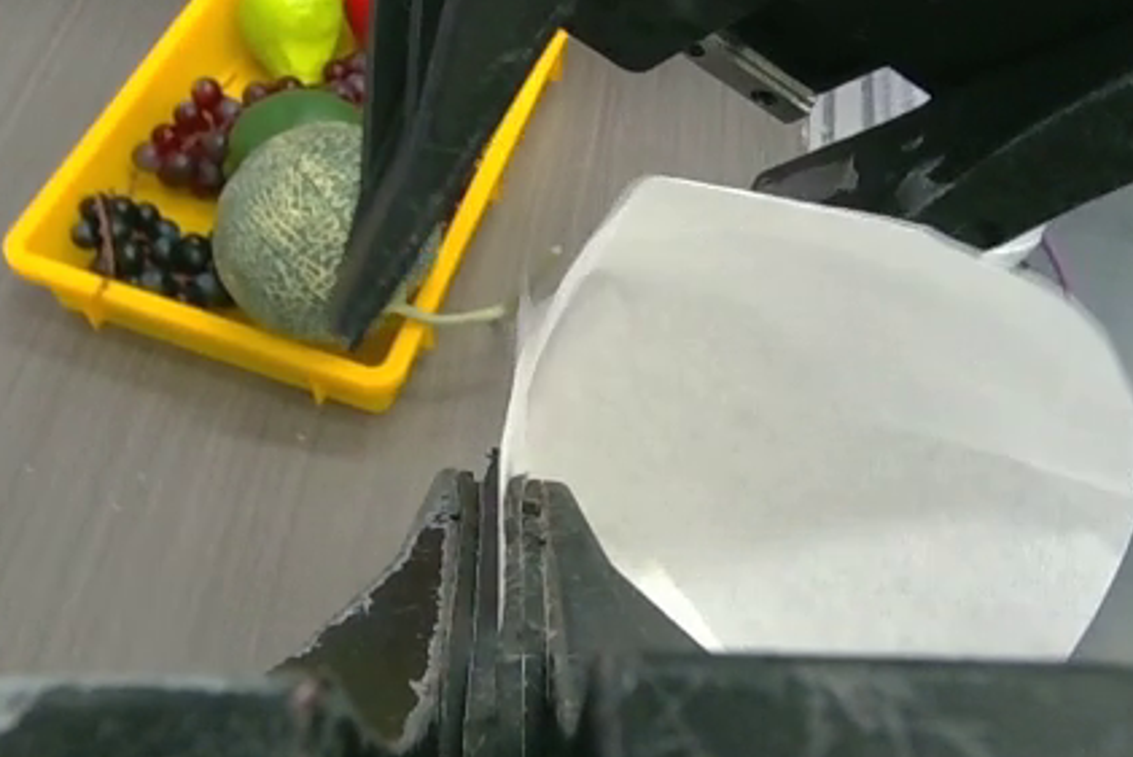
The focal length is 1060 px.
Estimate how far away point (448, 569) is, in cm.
10.3
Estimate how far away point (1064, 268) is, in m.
0.718
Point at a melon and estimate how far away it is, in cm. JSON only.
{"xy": [289, 206], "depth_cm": 52.3}
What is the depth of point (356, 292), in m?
0.184
